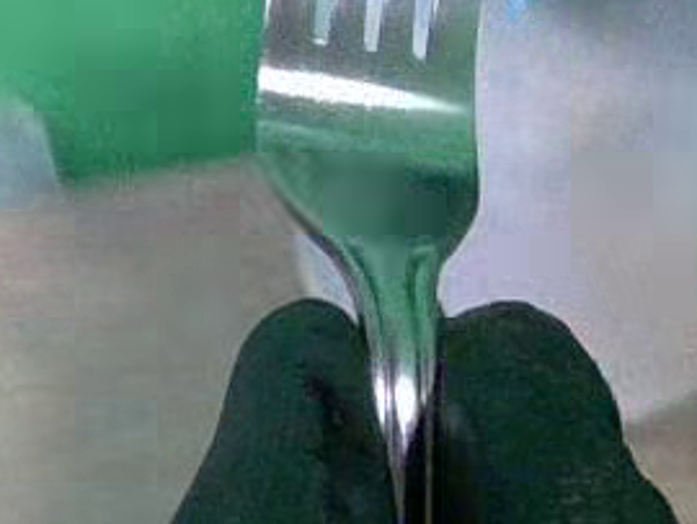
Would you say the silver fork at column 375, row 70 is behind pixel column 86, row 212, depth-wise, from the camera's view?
No
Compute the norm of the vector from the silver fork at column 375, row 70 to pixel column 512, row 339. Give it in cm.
Approximately 4.1 centimeters
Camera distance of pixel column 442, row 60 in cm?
Approximately 11.1 centimeters
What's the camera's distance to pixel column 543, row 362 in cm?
Approximately 7.7 centimeters
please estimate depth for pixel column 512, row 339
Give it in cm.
Approximately 7.9 centimeters
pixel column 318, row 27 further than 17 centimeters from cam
No
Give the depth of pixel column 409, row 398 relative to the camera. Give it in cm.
Approximately 8.3 centimeters
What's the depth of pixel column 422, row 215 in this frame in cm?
Approximately 10.3 centimeters
